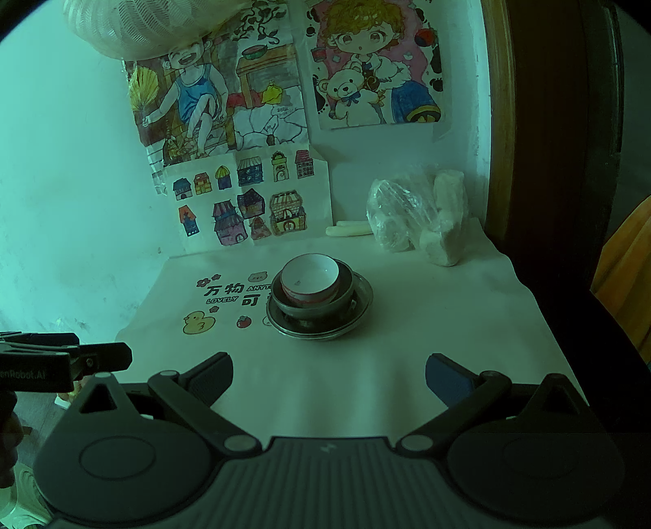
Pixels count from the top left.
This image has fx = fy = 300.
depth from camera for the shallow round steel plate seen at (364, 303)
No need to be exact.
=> about 18 inches
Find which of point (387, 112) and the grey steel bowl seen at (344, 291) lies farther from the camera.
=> point (387, 112)
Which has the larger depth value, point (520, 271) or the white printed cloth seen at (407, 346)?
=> point (520, 271)
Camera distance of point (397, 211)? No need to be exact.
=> about 22 inches
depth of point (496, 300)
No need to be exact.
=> about 18 inches
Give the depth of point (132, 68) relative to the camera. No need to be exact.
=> about 17 inches
